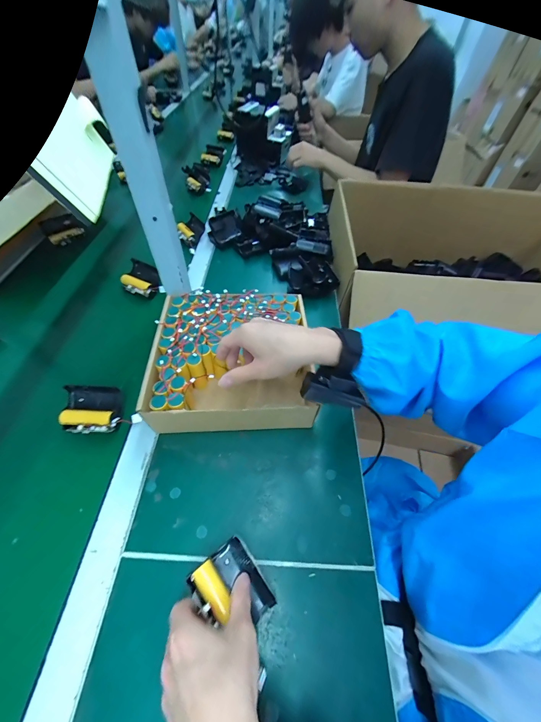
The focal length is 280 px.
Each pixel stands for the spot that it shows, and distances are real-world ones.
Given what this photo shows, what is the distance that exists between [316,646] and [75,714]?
0.227m

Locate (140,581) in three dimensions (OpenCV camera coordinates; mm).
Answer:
(-147, 249, 313)

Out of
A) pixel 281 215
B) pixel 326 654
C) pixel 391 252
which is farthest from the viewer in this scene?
pixel 391 252

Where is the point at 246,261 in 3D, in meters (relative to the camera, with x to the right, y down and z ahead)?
(-0.059, -0.247, 0.690)

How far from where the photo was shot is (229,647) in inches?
8.68

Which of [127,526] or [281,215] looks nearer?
[127,526]

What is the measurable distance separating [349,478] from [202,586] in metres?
0.215

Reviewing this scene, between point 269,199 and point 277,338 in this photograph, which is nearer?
point 277,338

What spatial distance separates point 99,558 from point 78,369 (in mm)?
318

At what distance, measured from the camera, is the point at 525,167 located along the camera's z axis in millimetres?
1857

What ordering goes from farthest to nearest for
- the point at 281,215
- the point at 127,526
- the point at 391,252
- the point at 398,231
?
1. the point at 391,252
2. the point at 398,231
3. the point at 281,215
4. the point at 127,526

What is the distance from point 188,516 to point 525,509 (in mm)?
340

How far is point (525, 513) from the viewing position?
21.4 centimetres

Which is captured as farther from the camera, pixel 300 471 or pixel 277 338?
pixel 300 471

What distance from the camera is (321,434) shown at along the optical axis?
410 mm

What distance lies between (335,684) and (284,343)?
1.113 feet

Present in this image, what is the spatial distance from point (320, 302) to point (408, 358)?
1.036 ft

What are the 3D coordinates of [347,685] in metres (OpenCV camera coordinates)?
(0.076, 0.317, 0.271)

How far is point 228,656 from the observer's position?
0.706 feet

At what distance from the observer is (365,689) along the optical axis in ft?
0.886

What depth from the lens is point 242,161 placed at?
110.5 centimetres

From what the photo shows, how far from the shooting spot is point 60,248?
69.0 cm

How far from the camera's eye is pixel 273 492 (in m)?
0.370
